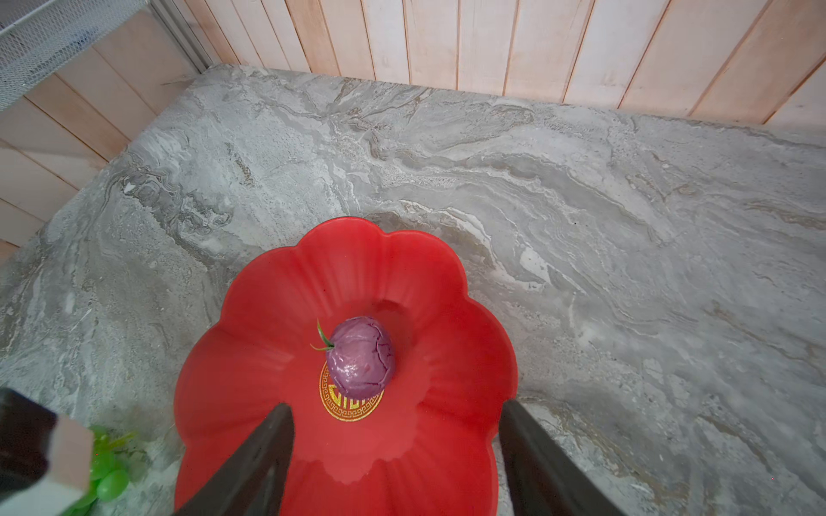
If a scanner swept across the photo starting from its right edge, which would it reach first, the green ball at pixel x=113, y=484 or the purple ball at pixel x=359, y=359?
the purple ball

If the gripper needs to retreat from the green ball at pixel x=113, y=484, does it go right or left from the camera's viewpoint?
right

